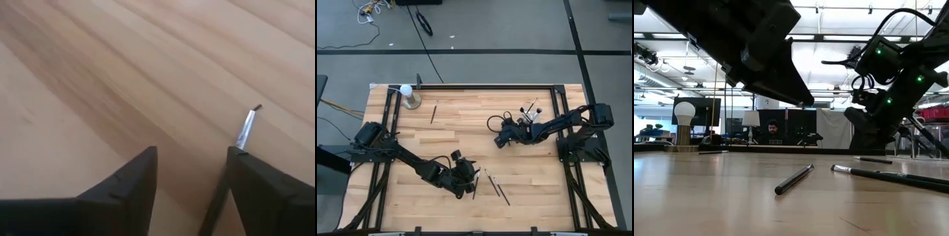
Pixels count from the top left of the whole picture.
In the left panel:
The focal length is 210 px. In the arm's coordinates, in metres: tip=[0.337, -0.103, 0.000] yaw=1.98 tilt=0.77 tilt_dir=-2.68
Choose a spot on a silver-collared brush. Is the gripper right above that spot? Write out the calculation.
Silver-collared brush: at (247, 128)
Going straight down, the gripper lands at: (193, 161)
Error right in the picture ≈ 0.034 m
Error up in the picture ≈ 0.020 m
Picture right, in the arm's axes = (cos(yaw), sin(yaw)) = (cos(1.98), sin(1.98)) = (-0.398, 0.917)
Picture up, in the arm's axes = (-sin(yaw), cos(yaw)) = (-0.917, -0.398)
Move = error right × picture right + error up × picture up = 0.034 × (-0.398, 0.917) + 0.020 × (-0.917, -0.398) = (-0.032, 0.023) m
New position = tip + move = (0.337, -0.103) + (-0.032, 0.023) = (0.305, -0.080) m
Distance to move = √((-0.032)² + 0.023²) = 0.039 m
Lined up (within 0.02 m)? 0.039 ≥ 0.02, so no
